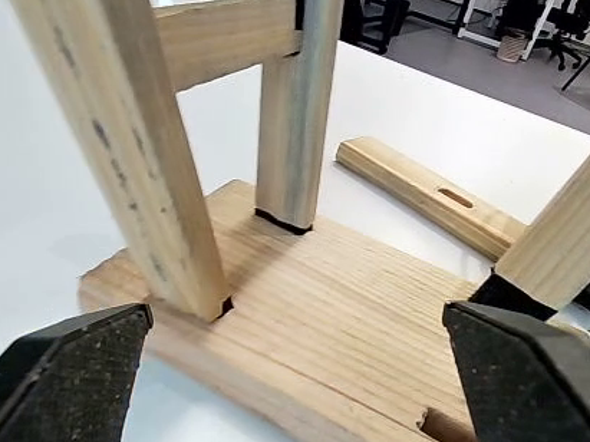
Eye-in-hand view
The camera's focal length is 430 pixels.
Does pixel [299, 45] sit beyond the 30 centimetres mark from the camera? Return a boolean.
False
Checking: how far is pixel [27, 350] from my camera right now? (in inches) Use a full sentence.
The range from the camera to pixel [27, 350] is 2.5 inches.
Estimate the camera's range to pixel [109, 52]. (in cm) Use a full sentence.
The camera sees pixel [109, 52] at a depth of 11.6 centimetres.
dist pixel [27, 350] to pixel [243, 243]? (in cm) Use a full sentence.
Pixel [243, 243] lies at a distance from pixel [27, 350] of about 18.8 centimetres.
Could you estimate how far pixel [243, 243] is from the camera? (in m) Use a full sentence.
Relative to the camera, pixel [243, 243] sits at a depth of 0.251 metres.
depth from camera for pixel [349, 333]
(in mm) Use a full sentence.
The estimated depth of pixel [349, 333] from the camera is 198 millimetres.
